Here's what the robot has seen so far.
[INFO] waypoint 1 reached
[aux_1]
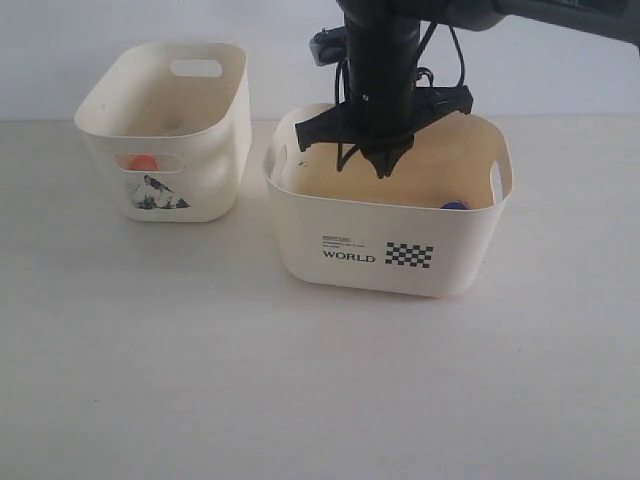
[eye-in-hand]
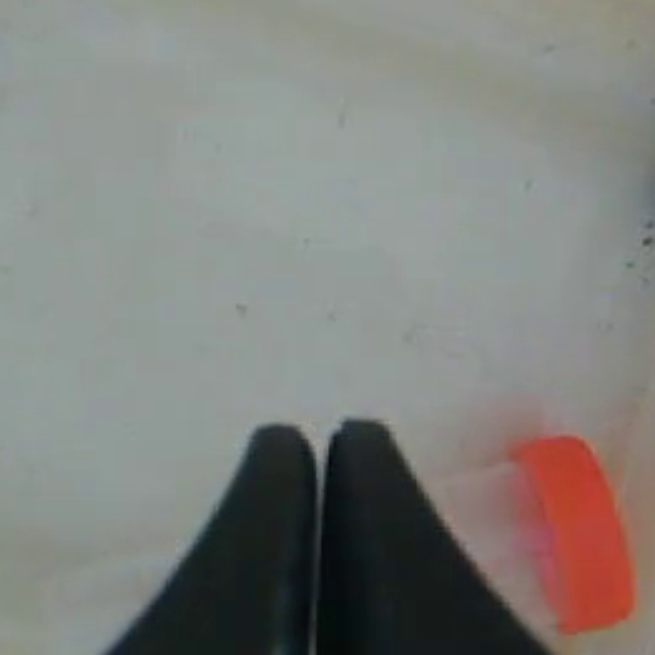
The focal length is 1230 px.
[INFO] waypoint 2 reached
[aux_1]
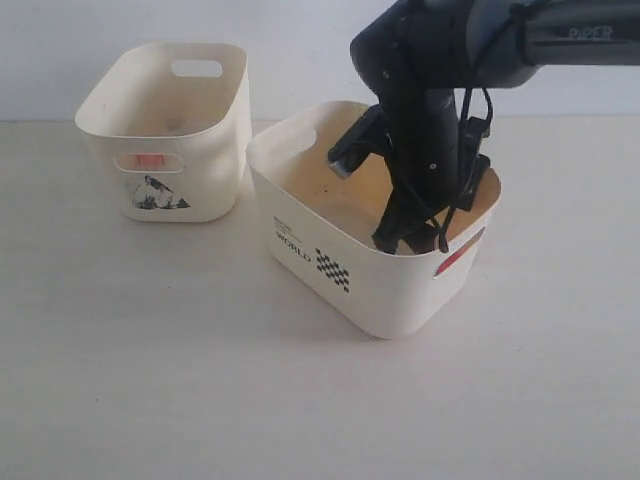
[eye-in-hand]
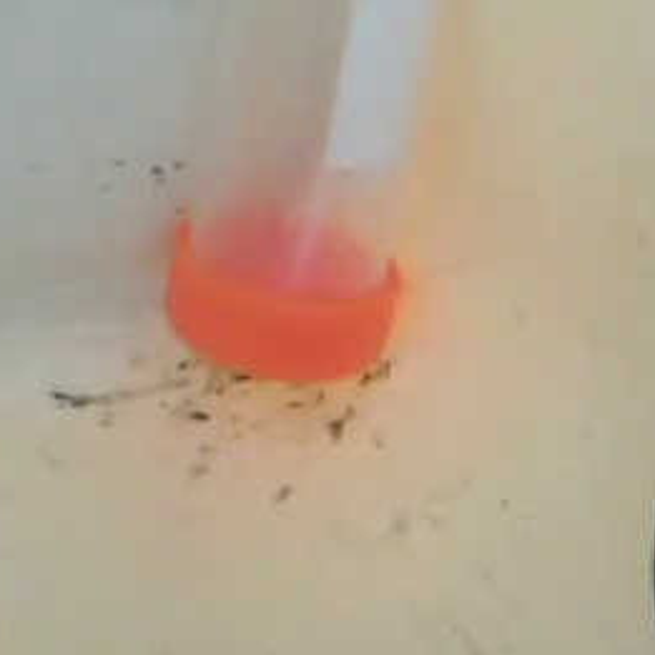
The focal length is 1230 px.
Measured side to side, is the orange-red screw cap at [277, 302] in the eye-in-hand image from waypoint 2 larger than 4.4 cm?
no
